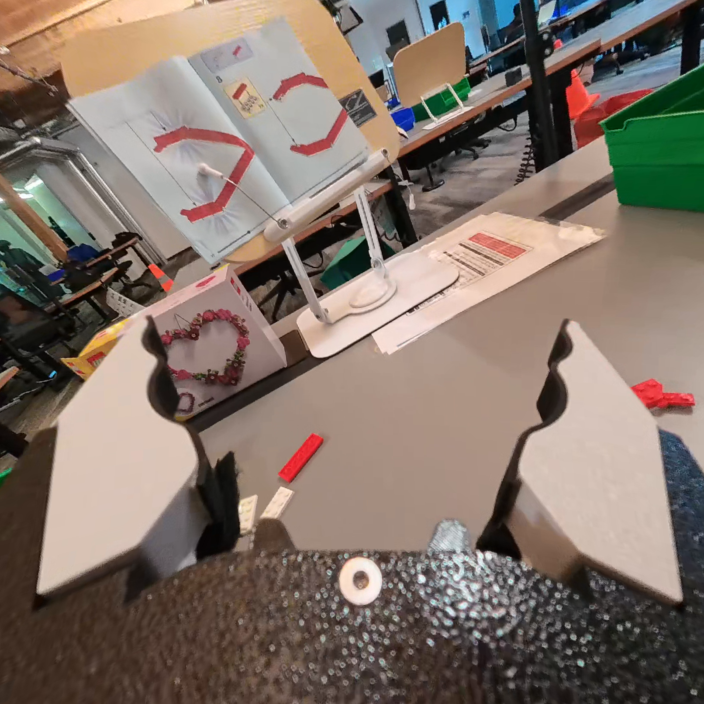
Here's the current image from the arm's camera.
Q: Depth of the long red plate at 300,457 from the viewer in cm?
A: 32.9 centimetres
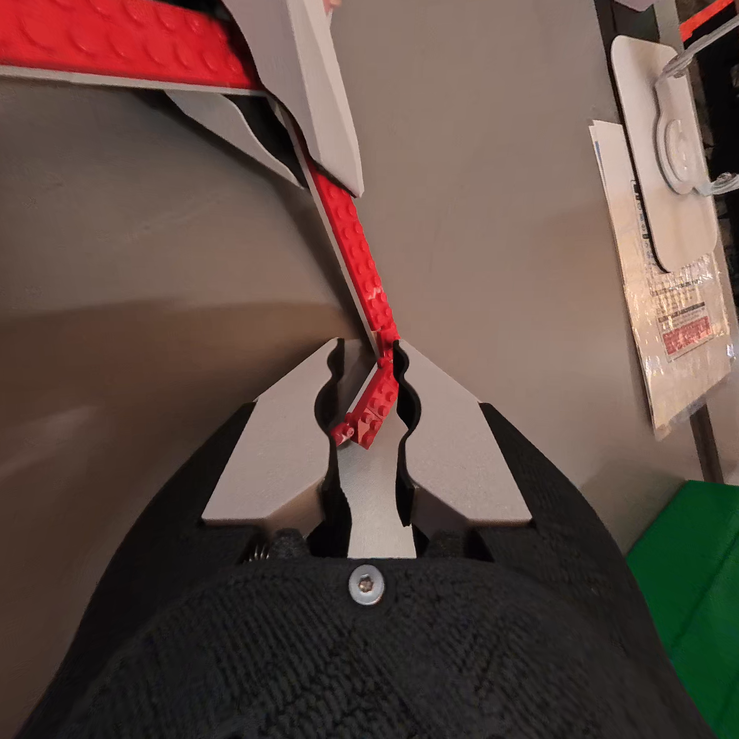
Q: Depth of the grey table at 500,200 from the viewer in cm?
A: 21.4 centimetres
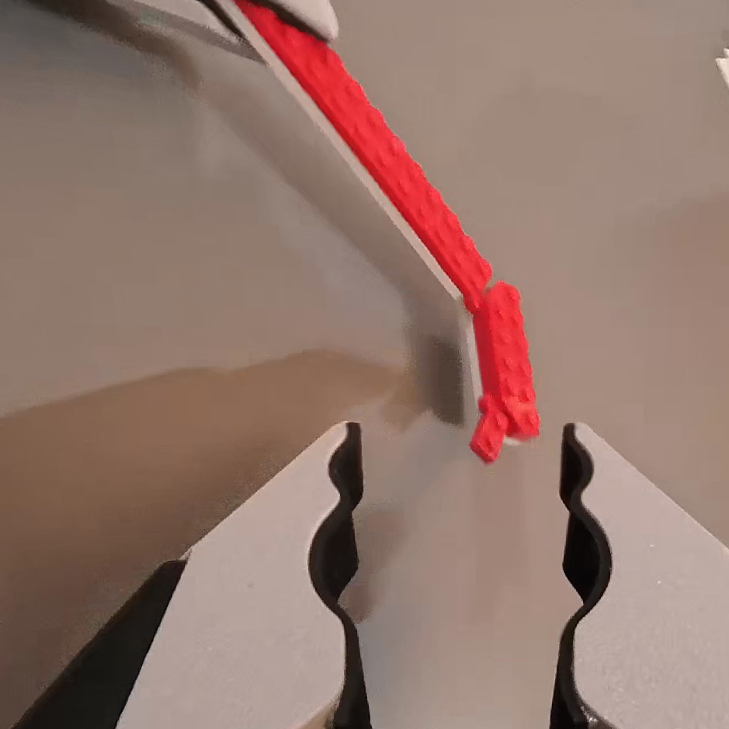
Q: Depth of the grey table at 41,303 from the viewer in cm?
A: 17.3 centimetres
